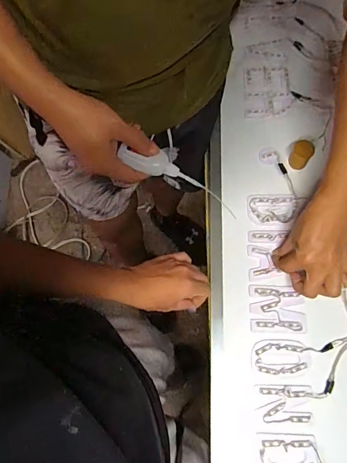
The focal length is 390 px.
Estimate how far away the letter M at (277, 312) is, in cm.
58.1
